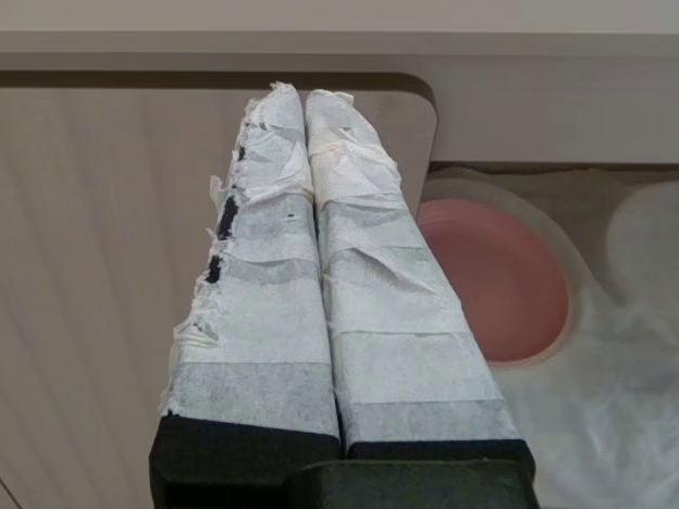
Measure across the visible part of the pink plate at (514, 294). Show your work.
True size ≈ 17.7 cm
Opposite edges: (467, 201), (545, 356)
Apparent size = √((545 − 467)² + (356 − 201)²) = 174 px
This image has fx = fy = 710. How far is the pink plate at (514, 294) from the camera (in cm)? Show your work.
Depth = focal length × true size / apparent size = 710 × 17.7 / 174 = 72.2 cm
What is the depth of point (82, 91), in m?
0.375
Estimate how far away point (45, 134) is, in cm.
39.8
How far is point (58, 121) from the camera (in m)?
0.391
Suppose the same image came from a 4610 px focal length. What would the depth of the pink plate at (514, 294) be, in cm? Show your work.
Depth = focal length × true size / apparent size = 4610 × 17.7 / 174 = 468.9 cm
